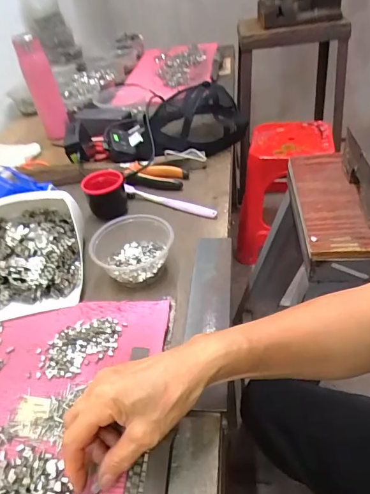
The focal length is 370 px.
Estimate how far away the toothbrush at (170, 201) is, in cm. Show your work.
Edges: (125, 189), (217, 216)
Real size across the view ~ 15.8 cm
Apparent size = sqrt((217 - 125)**2 + (216 - 189)**2) = 96 px
Depth = focal length * real size / apparent size = 370 * 15.8 / 96 = 60.9 cm
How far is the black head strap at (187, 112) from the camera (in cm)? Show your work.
Edges: (149, 120), (247, 121)
Real size across the view ~ 19.8 cm
Apparent size = sqrt((247 - 149)**2 + (121 - 120)**2) = 98 px
Depth = focal length * real size / apparent size = 370 * 19.8 / 98 = 74.8 cm
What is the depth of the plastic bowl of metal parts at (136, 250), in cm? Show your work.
Edges: (88, 245), (171, 244)
Real size across the view ~ 11.1 cm
Apparent size = sqrt((171 - 88)**2 + (245 - 244)**2) = 83 px
Depth = focal length * real size / apparent size = 370 * 11.1 / 83 = 49.5 cm
